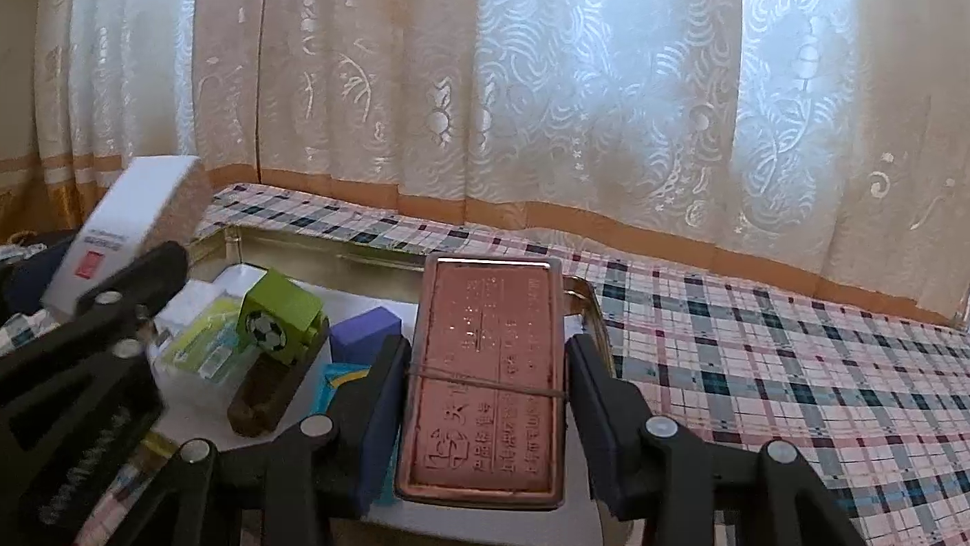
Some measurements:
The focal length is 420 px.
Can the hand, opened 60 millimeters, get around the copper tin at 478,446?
yes

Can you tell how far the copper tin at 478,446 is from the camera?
about 9.3 centimeters

